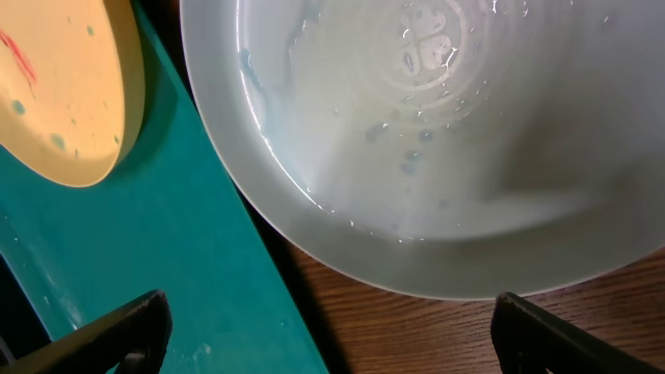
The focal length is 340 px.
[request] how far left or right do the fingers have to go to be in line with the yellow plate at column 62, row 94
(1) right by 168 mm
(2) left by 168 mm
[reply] (2)
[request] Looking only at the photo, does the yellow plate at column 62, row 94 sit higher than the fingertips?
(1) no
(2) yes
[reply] (2)
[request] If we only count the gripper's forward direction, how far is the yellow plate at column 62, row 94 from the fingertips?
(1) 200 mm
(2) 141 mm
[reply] (2)
